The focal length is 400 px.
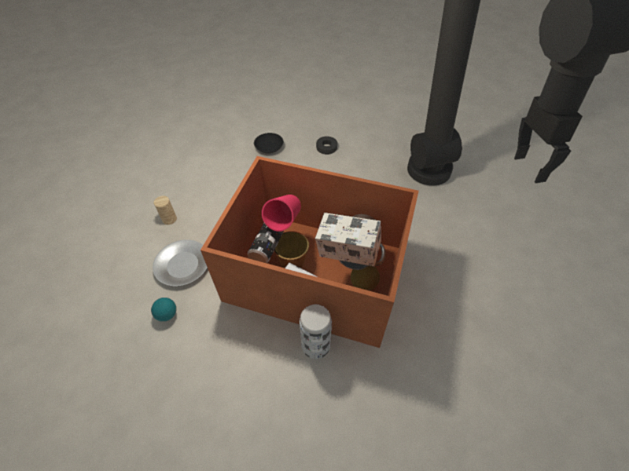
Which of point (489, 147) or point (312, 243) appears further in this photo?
point (489, 147)

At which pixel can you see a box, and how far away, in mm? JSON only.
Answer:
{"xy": [349, 239], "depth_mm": 841}

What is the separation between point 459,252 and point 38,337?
106.5 cm

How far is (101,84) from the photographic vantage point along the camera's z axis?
5.214ft

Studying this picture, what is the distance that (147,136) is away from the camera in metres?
1.389

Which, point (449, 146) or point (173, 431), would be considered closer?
point (173, 431)

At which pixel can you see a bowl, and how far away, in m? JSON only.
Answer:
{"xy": [268, 143], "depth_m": 1.358}

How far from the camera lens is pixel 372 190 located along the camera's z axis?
953mm

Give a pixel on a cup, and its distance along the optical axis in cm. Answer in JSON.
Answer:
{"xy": [292, 249], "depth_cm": 107.1}

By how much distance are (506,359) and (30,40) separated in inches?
88.61

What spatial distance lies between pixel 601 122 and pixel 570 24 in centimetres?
103.1

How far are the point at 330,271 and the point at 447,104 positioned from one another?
21.16 inches

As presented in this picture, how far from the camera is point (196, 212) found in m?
1.178

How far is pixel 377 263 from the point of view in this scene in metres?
0.962

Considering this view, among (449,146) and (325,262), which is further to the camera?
(449,146)

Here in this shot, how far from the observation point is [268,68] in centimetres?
164.9

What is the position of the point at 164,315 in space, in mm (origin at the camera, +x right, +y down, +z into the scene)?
(-346, 184, 930)

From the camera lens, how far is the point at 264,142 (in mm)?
1359

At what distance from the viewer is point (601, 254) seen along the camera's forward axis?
3.525 feet

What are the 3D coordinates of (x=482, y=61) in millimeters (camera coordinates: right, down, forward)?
(695, -721, 1669)
